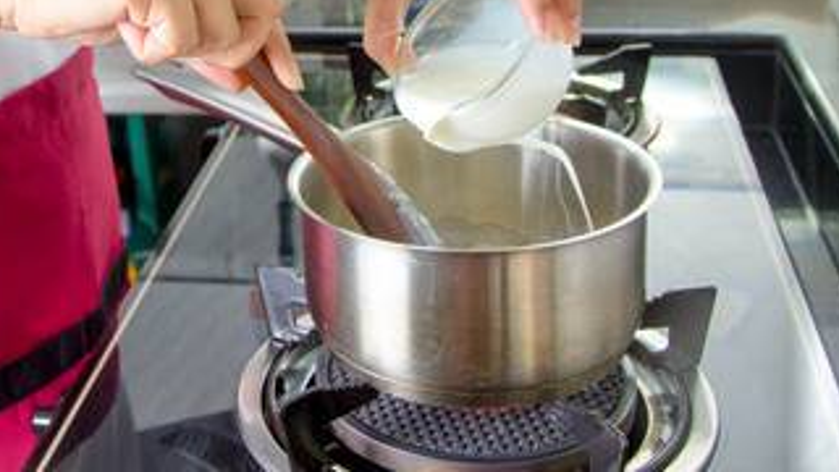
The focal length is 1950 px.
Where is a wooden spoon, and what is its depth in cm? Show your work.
Position in the image: (344, 166)
Edges: (247, 64), (423, 245)
Apparent span = sqrt((423 - 247)^2 + (245 - 64)^2) = 252 px
Physical span ≈ 11.3 cm
Distance = focal length * physical span / apparent span = 1950 * 11.3 / 252 = 87.4 cm
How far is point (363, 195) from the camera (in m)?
0.874
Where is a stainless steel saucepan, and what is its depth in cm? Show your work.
Position in the image: (486, 258)
Edges: (140, 74), (643, 305)
Apparent span = sqrt((643 - 140)^2 + (305 - 74)^2) = 554 px
Physical span ≈ 22.9 cm
Distance = focal length * physical span / apparent span = 1950 * 22.9 / 554 = 80.6 cm
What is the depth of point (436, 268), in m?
0.787
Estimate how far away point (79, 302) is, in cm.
105.8
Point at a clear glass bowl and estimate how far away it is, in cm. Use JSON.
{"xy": [478, 66], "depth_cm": 92.4}
